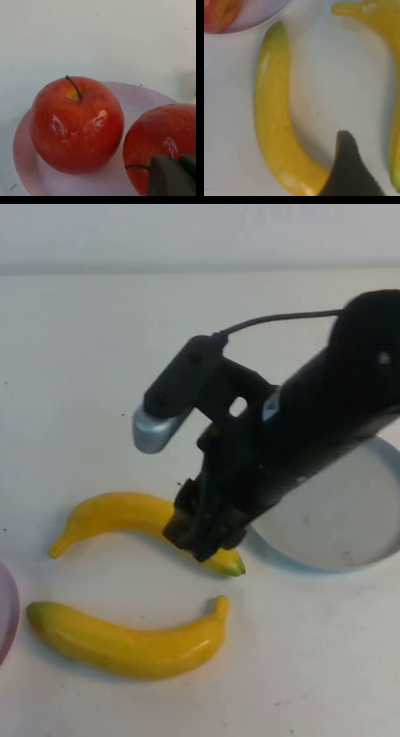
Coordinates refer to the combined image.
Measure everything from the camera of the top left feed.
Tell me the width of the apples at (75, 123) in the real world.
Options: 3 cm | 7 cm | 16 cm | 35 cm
7 cm
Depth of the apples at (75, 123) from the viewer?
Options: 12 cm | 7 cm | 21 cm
21 cm
